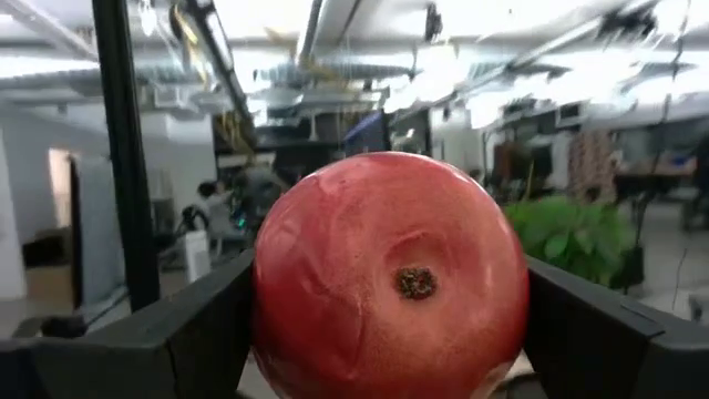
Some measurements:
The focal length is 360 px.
Query: Tell me the distance between the spot at pixel column 95, row 258 and the big red fruit at column 390, row 276. In mm, please.
Result: About 4795 mm
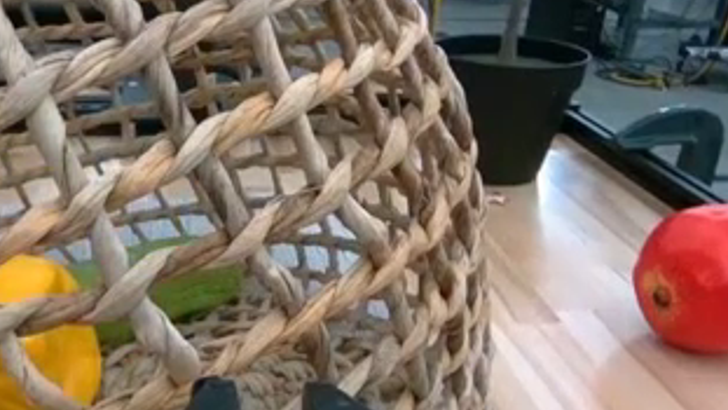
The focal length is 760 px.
Query: Tell me the distance between the spot at pixel column 565, row 50 and the spot at pixel column 509, row 137. In mm, please.
Result: About 105 mm
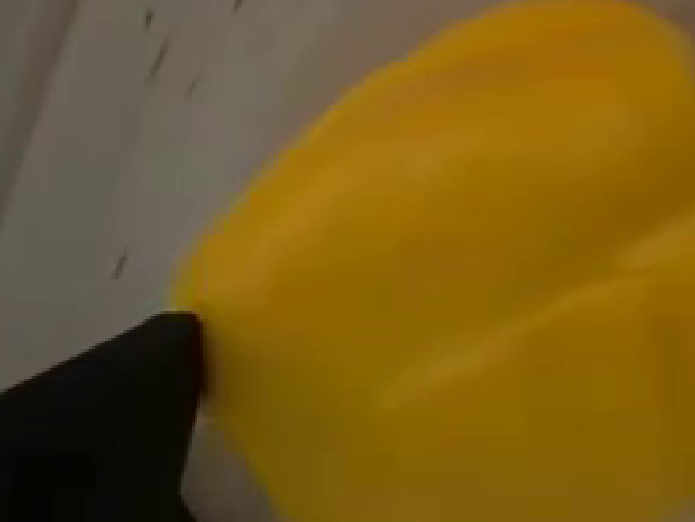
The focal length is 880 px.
Query: Tell me the distance between the spot at pixel column 663, row 277 and the yellow pepper at column 496, row 282. In mm, please.
Result: About 18 mm
